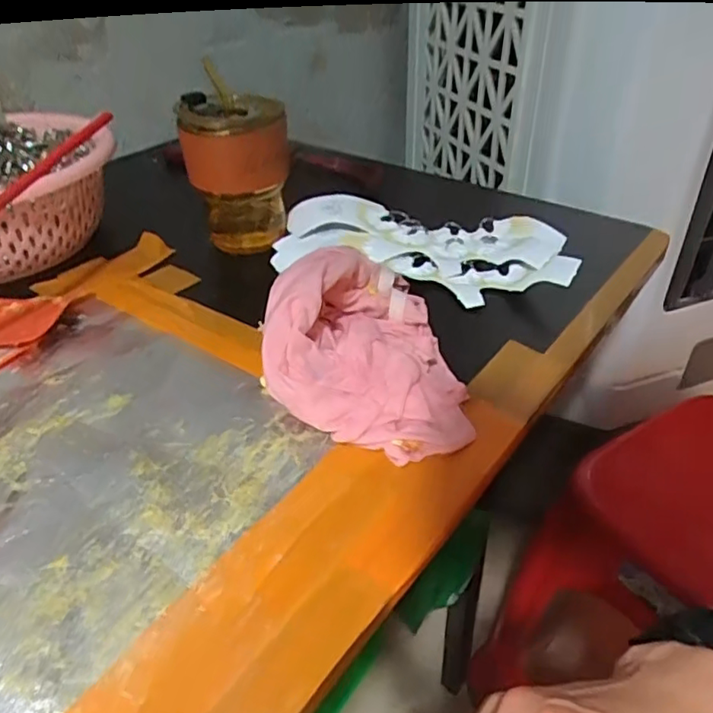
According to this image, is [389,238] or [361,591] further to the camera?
[389,238]

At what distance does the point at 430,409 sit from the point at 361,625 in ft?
0.42

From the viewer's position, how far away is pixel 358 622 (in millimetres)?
255

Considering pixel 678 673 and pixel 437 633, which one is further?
pixel 437 633

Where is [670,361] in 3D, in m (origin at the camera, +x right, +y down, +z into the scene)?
(0.414, 0.006, 0.794)

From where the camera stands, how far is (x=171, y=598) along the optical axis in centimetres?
26.0

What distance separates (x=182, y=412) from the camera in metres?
0.35

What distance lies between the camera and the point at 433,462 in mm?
322

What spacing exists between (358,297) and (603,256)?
280 millimetres

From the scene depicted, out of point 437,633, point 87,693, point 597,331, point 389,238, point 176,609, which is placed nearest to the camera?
point 87,693

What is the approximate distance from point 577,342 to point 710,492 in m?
0.35

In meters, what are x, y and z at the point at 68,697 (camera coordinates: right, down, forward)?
(-0.111, 0.131, 0.230)

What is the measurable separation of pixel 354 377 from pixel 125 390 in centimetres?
14.3

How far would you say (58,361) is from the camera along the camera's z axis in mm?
389

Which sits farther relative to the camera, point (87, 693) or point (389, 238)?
point (389, 238)

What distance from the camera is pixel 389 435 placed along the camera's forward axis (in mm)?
325

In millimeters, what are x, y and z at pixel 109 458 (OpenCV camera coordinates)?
(-132, 55, 323)

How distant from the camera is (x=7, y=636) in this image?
0.24 m

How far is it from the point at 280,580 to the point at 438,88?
2.054 feet

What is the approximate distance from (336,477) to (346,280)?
130mm

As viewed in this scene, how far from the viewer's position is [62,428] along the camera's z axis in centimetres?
33.9

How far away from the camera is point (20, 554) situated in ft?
0.90

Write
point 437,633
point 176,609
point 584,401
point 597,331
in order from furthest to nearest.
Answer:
point 437,633 → point 584,401 → point 597,331 → point 176,609
